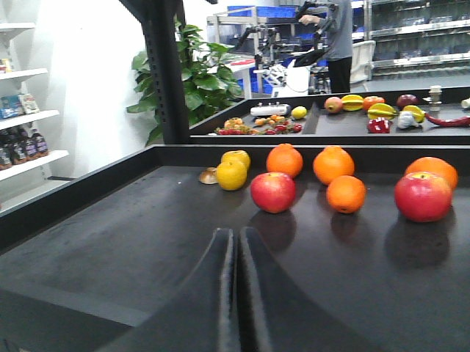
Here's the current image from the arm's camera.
Between the pink-red apple located at column 333, row 104 and the dark red apple located at column 272, row 188, the one that lies farther from the camera is the pink-red apple.
The dark red apple located at column 272, row 188 is approximately 9.4 centimeters in width.
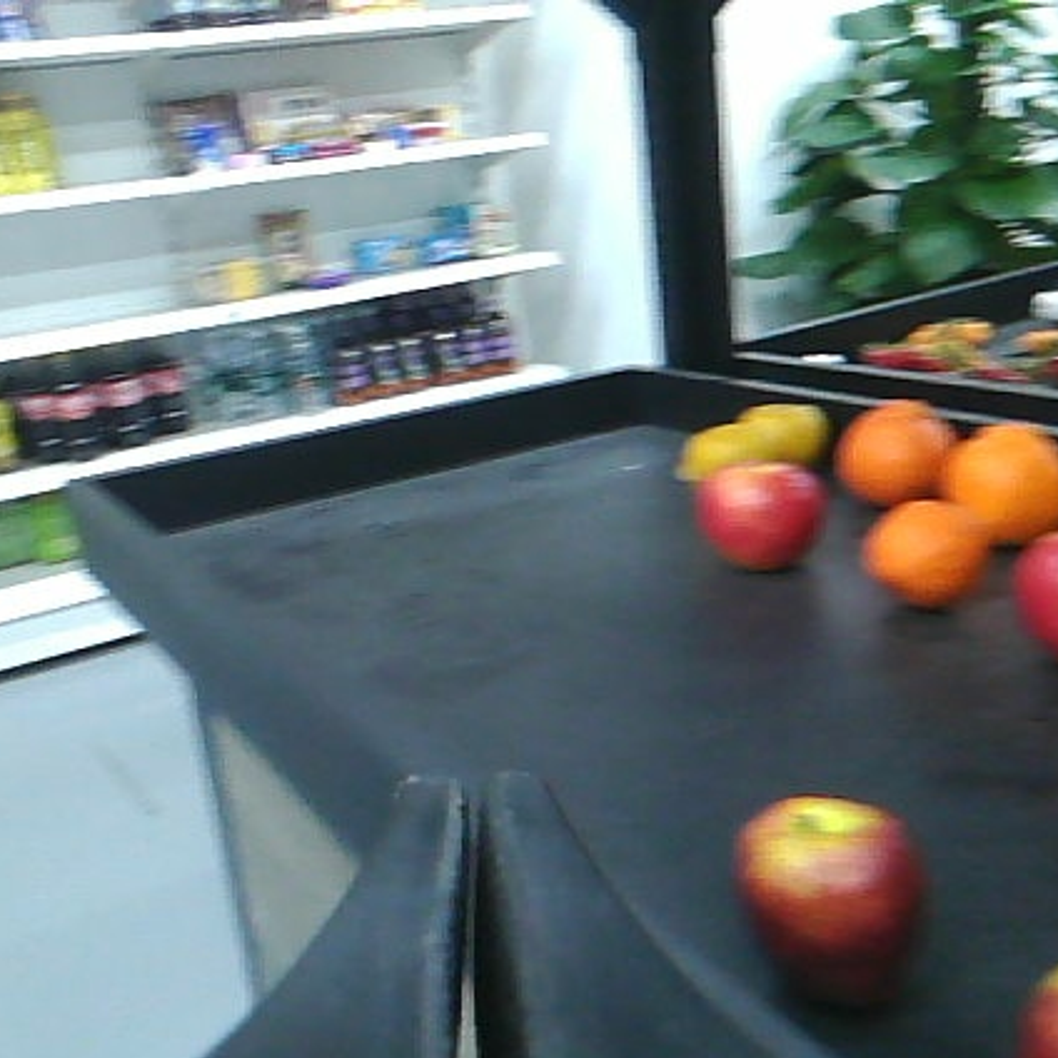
The pink-red apple located at column 827, row 867 is approximately 7.2 centimeters in width.
